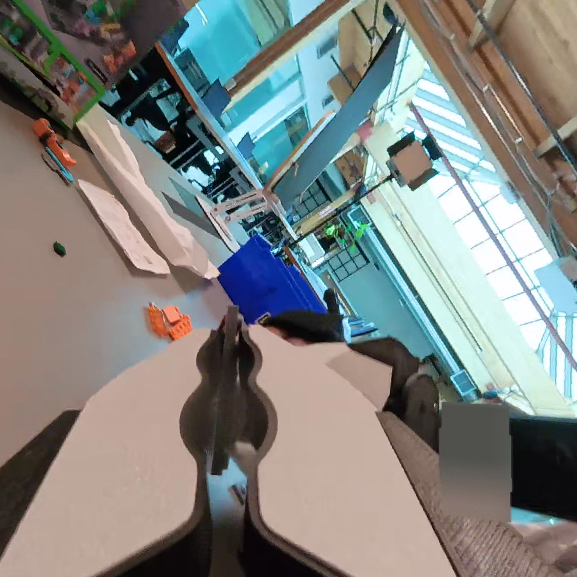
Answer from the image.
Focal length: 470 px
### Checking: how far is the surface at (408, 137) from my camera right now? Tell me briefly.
Approximately 3.4m.

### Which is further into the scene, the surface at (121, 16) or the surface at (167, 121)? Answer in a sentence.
The more distant is the surface at (167, 121).

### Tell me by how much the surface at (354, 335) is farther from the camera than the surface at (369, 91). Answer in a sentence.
The gap is 3.5m.

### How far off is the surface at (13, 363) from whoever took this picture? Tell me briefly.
Looks like 0.2m.

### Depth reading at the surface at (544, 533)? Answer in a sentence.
I'd say 0.4m.

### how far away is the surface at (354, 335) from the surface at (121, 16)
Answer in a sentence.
It's about 4.4m.

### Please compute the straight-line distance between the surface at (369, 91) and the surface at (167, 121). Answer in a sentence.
The distance is about 2.7m.

